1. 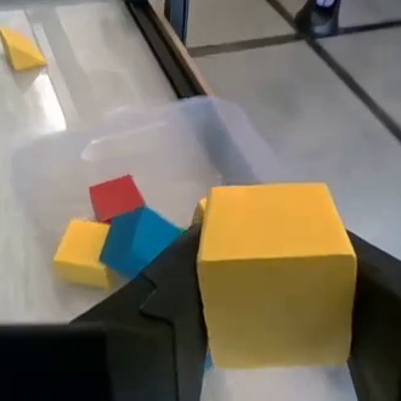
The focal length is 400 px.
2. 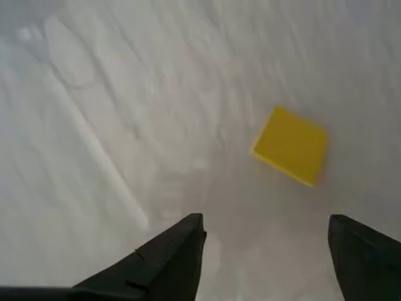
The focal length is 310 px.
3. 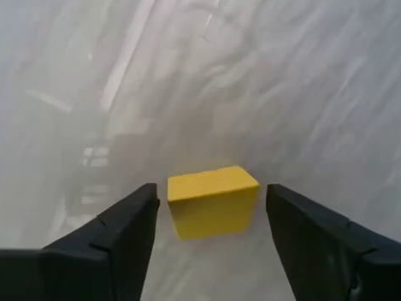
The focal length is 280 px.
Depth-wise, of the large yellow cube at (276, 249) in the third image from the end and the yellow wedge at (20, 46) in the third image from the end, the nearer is the large yellow cube.
